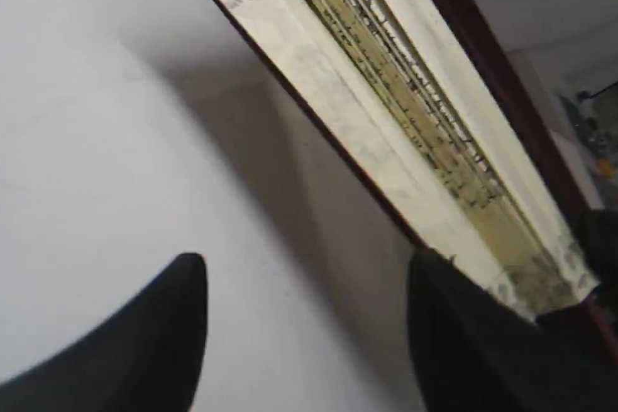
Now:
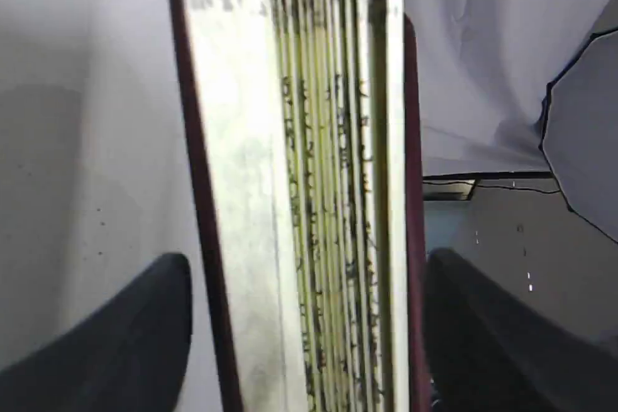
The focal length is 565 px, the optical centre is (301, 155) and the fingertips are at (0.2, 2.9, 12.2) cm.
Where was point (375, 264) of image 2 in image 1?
[420, 73]
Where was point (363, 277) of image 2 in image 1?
[419, 84]
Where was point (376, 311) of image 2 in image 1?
[437, 98]
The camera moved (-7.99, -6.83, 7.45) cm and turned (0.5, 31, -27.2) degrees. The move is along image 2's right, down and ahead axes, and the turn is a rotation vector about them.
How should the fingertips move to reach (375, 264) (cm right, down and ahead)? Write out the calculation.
Match in image 1: (420, 73)
Lens distortion: small
Without the rotation = (420, 73) rotated by (-0.5, -31, 27.2) degrees = (142, 67)
Disparity in x = 142 - 375 = -233 px
Pixels from centre = 142 - 301 = -159 px
Depth = (focal length * move right - pixels from centre * move ahead) / disparity = (565 * (-7.99) - (-159) * 7.45) / (-233) = (-4514.35 - (-1184.55)) / (-233) = -3329.8 / (-233) = 14.3 cm
Right of the camera = (x - centre x) * depth / focal length = (375 - 301) * 14.3 / 565 = 1.9 cm
Down from the camera = (y - centre y) * depth / focal length = (264 - 155) * 14.3 / 565 = 2.8 cm
From the fingertips = (right, down, depth) - fingertips = (1.9, 2.8, 14.3) - (0.2, 2.9, 12.2) = (1.7, -0.1, 2.1) cm
Would the fingertips close on that exact spot? no
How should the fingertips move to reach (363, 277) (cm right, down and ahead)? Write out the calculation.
Match in image 1: (419, 84)
Lens distortion: small
Without the rotation = (419, 84) rotated by (-0.5, -31, 27.2) degrees = (136, 77)
Disparity in x = 136 - 363 = -227 px
Pixels from centre = 136 - 301 = -165 px
Depth = (focal length * move right - pixels from centre * move ahead) / disparity = (565 * (-7.99) - (-165) * 7.45) / (-227) = (-4514.35 - (-1229.25)) / (-227) = -3285.1 / (-227) = 14.5 cm
Right of the camera = (x - centre x) * depth / focal length = (363 - 301) * 14.5 / 565 = 1.6 cm
Down from the camera = (y - centre y) * depth / focal length = (277 - 155) * 14.5 / 565 = 3.1 cm
From the fingertips = (right, down, depth) - fingertips = (1.6, 3.1, 14.5) - (0.2, 2.9, 12.2) = (1.4, 0.2, 2.3) cm
Would the fingertips close on that exact spot? no
